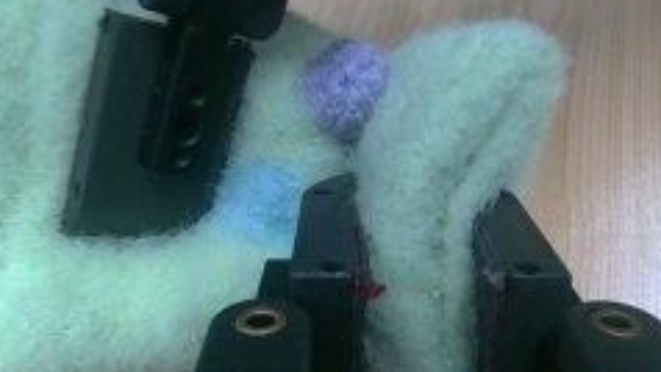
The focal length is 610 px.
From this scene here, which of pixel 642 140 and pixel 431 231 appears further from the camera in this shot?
pixel 642 140

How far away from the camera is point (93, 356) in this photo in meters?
0.084

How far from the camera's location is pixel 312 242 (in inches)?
3.11

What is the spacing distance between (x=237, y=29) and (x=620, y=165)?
0.139 metres

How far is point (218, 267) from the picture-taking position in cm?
9.2

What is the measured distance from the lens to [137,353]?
0.086m

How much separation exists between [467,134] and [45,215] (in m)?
0.062

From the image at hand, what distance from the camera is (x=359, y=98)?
9.7 cm

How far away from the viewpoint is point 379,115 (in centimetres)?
9.7

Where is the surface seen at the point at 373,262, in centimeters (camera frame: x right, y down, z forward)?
(0.6, 1.1, 8.7)

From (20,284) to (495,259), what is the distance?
2.54 inches

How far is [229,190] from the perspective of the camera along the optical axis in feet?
0.323

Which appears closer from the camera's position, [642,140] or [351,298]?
[351,298]

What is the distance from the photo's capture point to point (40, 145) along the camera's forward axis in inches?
3.47

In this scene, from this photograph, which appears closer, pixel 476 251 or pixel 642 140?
pixel 476 251

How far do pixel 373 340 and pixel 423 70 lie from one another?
0.041m

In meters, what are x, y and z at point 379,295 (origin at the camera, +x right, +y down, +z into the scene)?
(0.007, 0.015, 0.083)
